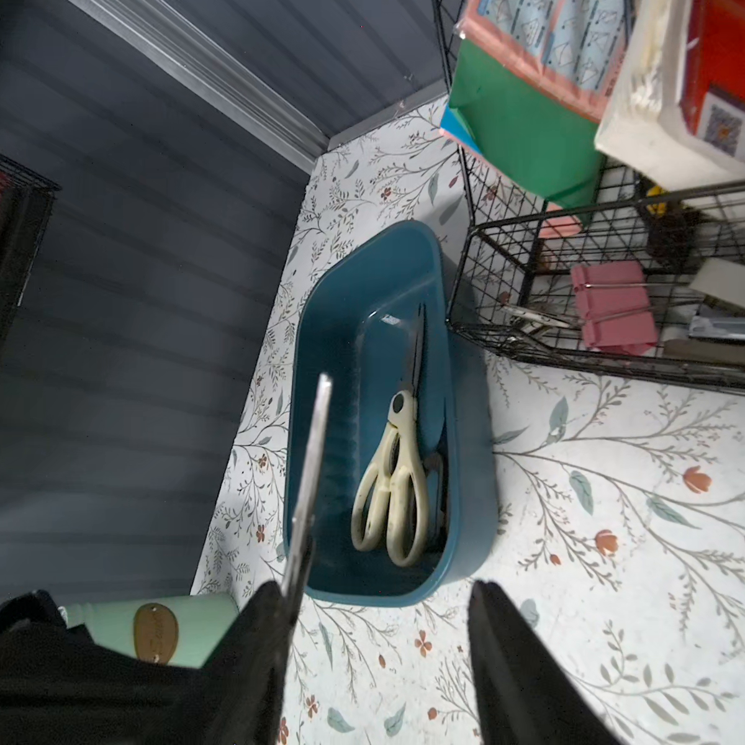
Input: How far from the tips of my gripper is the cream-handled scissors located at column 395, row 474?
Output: 22.8cm
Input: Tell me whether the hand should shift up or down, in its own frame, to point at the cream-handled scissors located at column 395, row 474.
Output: down
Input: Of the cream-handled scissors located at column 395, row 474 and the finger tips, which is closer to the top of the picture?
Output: the cream-handled scissors located at column 395, row 474
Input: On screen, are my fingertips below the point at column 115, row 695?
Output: no
